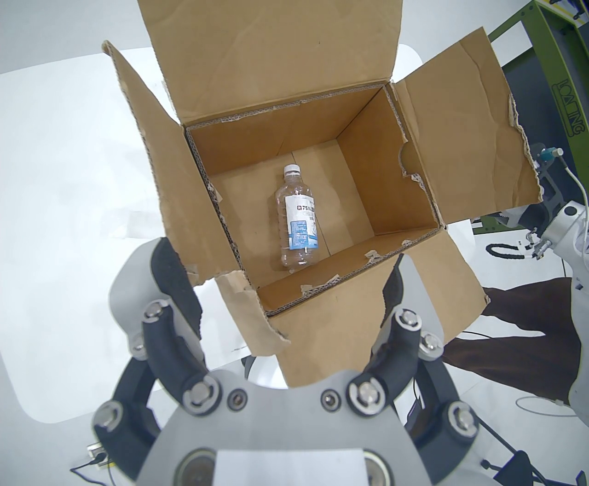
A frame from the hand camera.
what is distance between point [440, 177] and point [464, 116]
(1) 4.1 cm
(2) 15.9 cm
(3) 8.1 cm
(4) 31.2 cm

3

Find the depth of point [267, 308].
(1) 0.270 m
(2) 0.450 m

1

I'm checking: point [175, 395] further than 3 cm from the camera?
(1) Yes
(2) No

1

